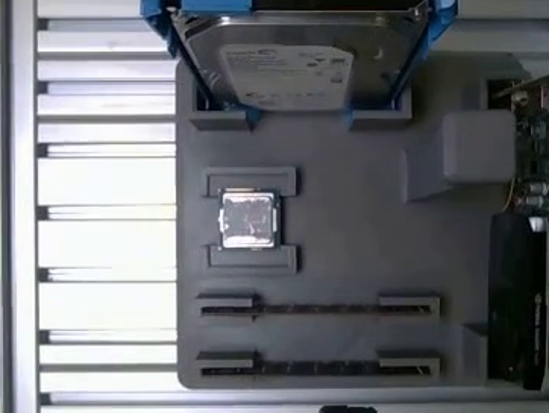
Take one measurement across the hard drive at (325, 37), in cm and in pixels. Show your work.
Physical span ≈ 11.2 cm
Edges: (160, 33), (434, 41)
Span in the image = √((434 - 160)² + (41 - 33)²) = 274 px
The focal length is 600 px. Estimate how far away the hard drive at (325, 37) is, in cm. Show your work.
Distance from the camera = focal length · physical span / span in the image = 600 · 11.2 / 274 = 24.5 cm
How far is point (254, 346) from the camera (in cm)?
37.0
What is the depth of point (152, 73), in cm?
37.7
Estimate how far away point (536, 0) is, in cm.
37.9
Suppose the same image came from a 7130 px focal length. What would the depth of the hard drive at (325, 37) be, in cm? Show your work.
Distance from the camera = focal length · physical span / span in the image = 7130 · 11.2 / 274 = 291.4 cm
